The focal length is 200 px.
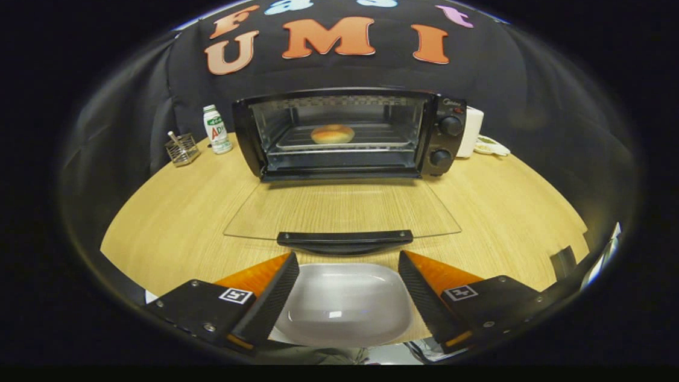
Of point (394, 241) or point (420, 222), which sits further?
point (420, 222)

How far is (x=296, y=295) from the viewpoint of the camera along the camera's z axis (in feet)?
0.592

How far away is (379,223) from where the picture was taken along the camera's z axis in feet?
0.873

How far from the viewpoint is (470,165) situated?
15.59 inches

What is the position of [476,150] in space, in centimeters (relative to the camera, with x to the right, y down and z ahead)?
(39.2, -13.4, 45.9)

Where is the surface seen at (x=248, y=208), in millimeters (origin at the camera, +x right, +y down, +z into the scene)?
(-151, 34, 301)

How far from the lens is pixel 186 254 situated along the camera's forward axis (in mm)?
213

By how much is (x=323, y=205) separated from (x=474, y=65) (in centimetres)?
97.4

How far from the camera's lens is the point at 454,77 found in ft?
2.068

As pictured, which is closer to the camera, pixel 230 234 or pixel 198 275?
pixel 198 275

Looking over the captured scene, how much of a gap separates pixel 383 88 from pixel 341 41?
2.157ft

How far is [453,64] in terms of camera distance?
58.5 centimetres

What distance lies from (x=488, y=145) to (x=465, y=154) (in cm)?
20.0

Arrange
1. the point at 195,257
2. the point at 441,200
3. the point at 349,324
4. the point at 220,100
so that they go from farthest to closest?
the point at 220,100
the point at 441,200
the point at 195,257
the point at 349,324

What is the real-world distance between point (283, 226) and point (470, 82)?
3.277 feet

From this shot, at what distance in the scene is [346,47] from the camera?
24.06 inches

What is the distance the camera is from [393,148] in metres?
0.313

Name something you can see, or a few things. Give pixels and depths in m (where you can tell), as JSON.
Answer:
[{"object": "white appliance", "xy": [472, 131], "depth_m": 0.361}, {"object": "black toaster oven", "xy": [448, 138], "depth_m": 0.267}, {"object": "wooden table", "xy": [167, 223]}, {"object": "empty white dish", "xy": [342, 304], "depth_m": 0.171}, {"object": "wire mesh holder", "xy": [182, 148]}, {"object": "small white dish", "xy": [492, 146], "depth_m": 0.488}]
